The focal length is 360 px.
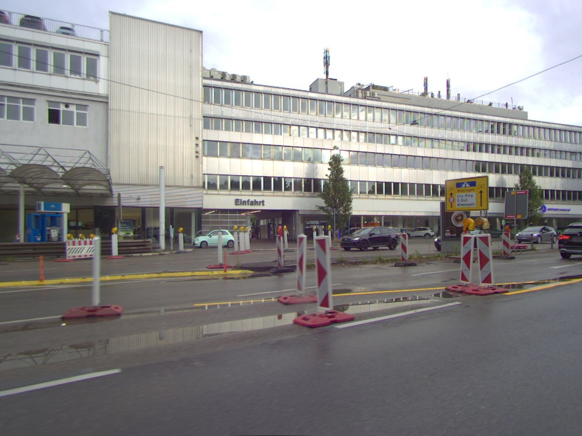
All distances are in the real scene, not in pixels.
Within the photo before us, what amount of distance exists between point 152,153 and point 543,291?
96.2 feet

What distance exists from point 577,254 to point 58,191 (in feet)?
111

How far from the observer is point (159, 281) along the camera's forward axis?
419 inches

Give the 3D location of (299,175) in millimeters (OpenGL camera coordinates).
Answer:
(941, 4923, -43073)

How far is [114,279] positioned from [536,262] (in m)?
14.8

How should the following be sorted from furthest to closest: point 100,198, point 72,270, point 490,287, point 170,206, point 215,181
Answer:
point 215,181, point 170,206, point 100,198, point 72,270, point 490,287

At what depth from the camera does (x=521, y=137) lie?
60938mm

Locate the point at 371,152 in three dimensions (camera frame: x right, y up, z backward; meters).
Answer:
(10.53, 8.27, -47.94)

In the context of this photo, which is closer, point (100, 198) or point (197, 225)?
point (100, 198)

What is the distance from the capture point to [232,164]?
128 feet

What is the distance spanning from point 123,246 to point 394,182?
123ft

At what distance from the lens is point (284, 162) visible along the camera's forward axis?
135 ft

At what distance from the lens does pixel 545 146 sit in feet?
208

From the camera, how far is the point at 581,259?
48.8 feet

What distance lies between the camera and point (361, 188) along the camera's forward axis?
181 feet

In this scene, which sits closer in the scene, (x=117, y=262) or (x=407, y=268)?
(x=407, y=268)

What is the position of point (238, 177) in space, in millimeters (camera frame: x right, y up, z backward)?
(-5813, 4296, -39435)

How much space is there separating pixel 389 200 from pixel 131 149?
102 feet

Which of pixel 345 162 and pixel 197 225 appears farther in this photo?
pixel 345 162

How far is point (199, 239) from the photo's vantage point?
2909cm

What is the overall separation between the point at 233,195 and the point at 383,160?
69.5 ft

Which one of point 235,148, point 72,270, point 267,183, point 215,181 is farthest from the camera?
point 267,183

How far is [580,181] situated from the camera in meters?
60.2
